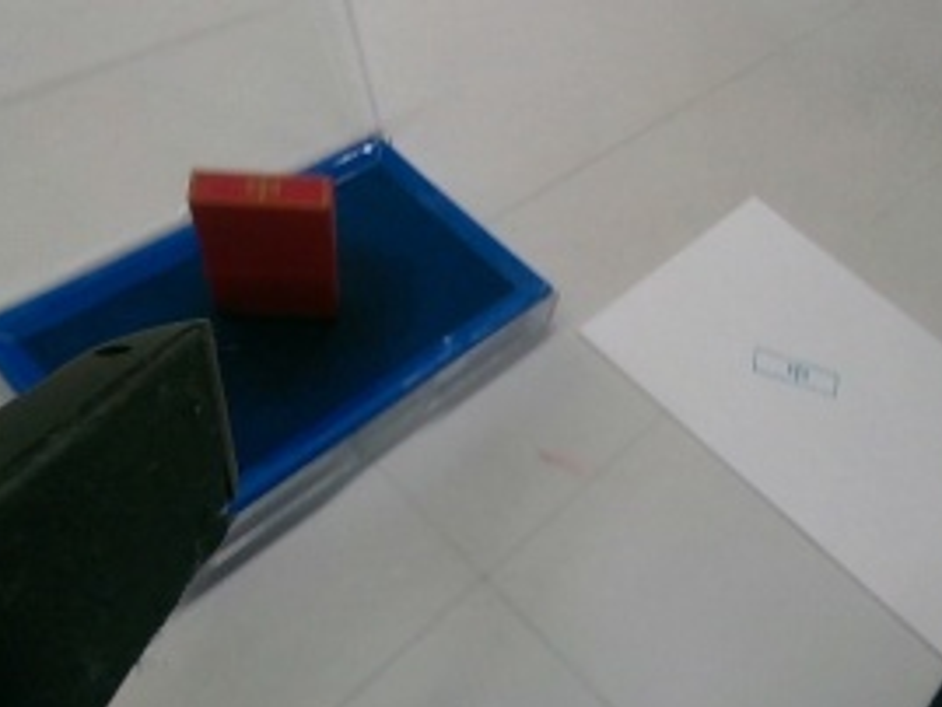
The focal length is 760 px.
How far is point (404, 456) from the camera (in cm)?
21.3
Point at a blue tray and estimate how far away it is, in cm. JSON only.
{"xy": [390, 330], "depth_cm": 21.7}
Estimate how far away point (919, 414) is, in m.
0.258
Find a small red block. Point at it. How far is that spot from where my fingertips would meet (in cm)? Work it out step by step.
Where the fingertips would meet: at (587, 387), depth: about 10.8 cm
Small red block: at (264, 243), depth: about 18.7 cm
Forward = object depth - fingertip depth = 18.7 - 10.8 = 7.9 cm
Right of the fingertips: about -7.6 cm
Down from the fingertips: about -3.9 cm
Straight-line distance = sqrt(forward^2 + right^2 + down^2) = sqrt(7.9^2 + (-7.6)^2 + (-3.9)^2) = 11.6 cm
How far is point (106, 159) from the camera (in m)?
0.247
